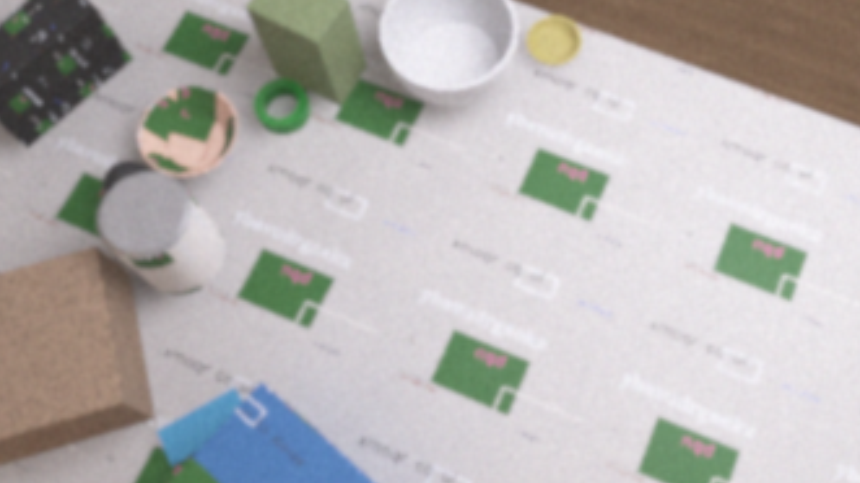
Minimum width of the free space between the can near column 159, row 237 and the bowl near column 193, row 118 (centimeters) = 3 centimetres
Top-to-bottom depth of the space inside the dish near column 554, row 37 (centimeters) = 1 centimetre
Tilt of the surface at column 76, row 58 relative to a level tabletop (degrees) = 90 deg
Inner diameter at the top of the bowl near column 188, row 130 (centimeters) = 8 centimetres
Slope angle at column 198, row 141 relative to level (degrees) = 0 deg
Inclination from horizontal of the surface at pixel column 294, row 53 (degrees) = 90 deg
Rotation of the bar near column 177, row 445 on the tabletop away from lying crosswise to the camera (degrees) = 29 deg
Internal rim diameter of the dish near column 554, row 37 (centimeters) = 5 centimetres
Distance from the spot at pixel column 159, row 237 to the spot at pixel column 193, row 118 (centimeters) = 19 centimetres
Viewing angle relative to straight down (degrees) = 19 deg
